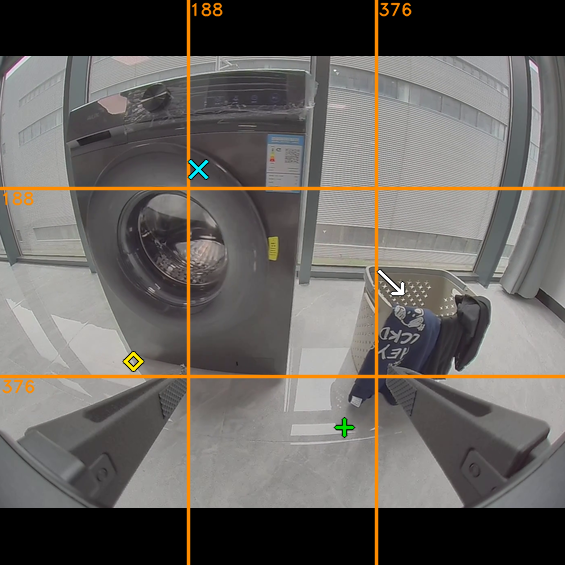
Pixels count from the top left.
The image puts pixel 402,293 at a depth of 75cm.
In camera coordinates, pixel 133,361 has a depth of 69cm.
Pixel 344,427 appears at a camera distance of 56cm.
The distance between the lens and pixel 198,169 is 35cm.
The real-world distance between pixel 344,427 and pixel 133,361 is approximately 78cm.
